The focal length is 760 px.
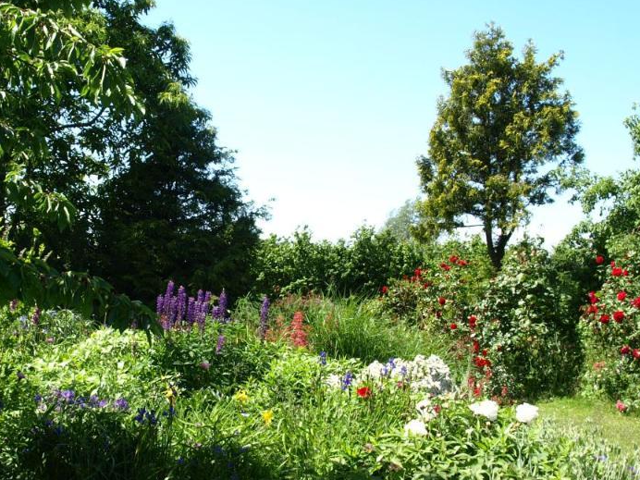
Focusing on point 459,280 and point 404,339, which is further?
point 459,280

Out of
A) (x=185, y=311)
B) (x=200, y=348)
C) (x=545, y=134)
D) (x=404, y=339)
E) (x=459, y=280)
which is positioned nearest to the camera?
(x=200, y=348)

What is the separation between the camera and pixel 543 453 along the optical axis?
14.9ft

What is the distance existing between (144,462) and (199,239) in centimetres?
1270

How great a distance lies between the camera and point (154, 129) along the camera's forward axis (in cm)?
1807

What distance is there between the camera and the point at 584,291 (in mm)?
13020

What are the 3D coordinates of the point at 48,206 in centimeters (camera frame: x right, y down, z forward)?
(-159, -20, 435)

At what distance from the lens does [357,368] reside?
262 inches

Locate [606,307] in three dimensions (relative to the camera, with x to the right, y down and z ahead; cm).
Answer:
(374, 91, 1041)

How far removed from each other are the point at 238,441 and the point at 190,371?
1925 millimetres

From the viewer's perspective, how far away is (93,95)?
13.9 feet

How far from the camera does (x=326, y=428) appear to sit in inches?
196

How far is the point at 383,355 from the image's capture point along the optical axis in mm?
9201

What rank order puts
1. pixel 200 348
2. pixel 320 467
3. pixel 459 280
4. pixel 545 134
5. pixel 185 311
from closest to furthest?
pixel 320 467 → pixel 200 348 → pixel 185 311 → pixel 459 280 → pixel 545 134

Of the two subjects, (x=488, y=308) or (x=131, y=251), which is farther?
(x=131, y=251)

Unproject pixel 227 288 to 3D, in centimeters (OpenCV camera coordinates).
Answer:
(-211, 109, 1710)

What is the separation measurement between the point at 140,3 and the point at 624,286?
13.8 metres

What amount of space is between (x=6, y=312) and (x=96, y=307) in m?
2.06

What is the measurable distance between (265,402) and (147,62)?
14162 mm

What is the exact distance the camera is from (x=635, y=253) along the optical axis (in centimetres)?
1098

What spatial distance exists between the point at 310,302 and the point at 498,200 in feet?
42.5

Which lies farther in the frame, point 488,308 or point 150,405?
point 488,308

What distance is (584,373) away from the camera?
36.6 feet
